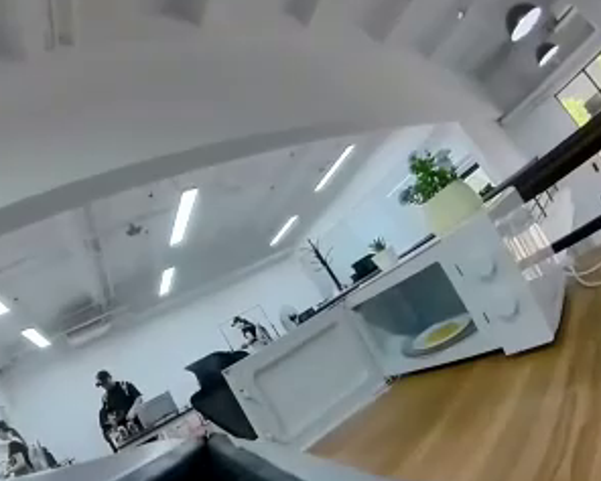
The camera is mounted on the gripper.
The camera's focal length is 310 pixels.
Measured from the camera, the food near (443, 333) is 0.70 m away.
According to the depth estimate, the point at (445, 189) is 0.67 m from the camera.
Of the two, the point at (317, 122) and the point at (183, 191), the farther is the point at (183, 191).
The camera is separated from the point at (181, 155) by 1.69 m.
